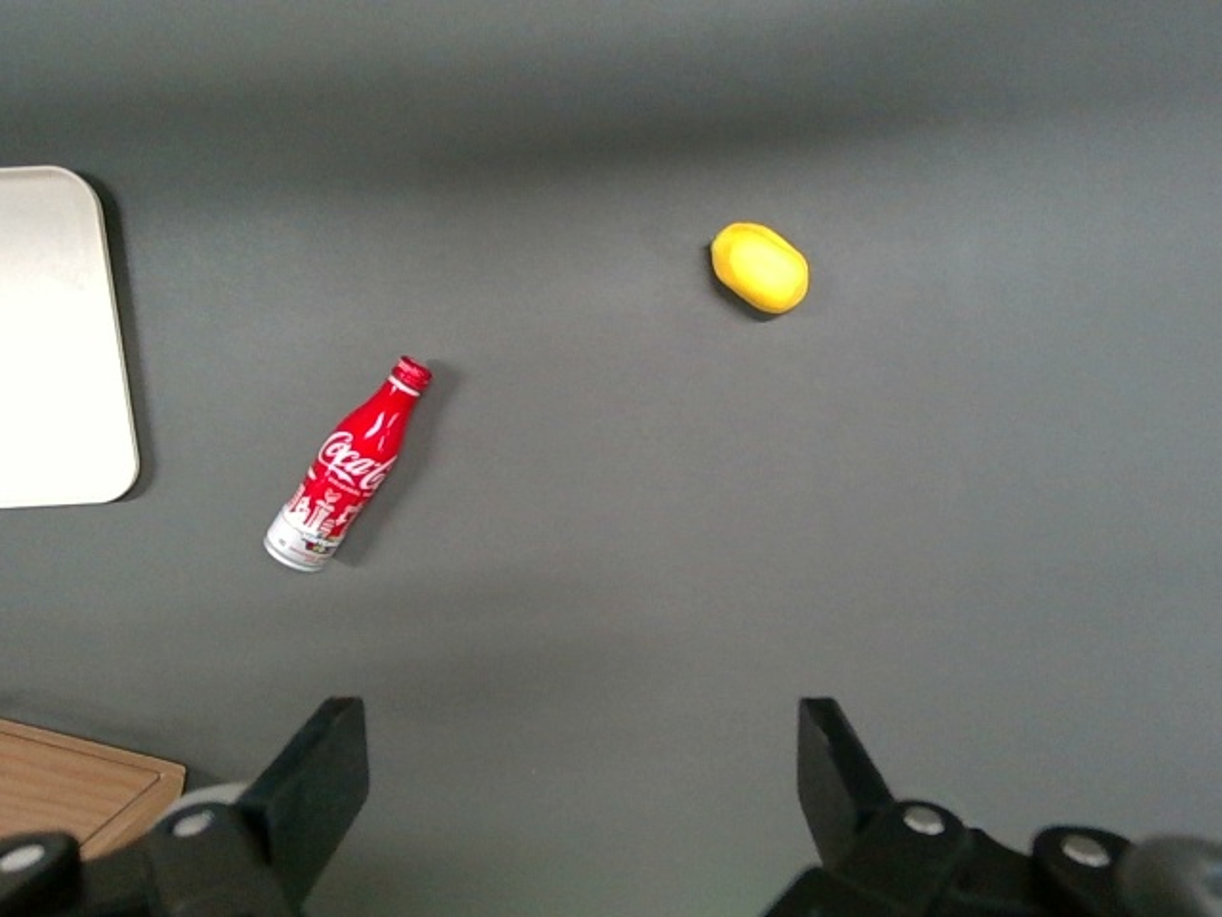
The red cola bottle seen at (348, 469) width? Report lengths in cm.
I'd estimate 5.4 centimetres.
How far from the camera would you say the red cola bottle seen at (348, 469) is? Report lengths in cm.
It's 56.7 centimetres away.
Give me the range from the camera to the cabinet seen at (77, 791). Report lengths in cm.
Approximately 58.8 centimetres.
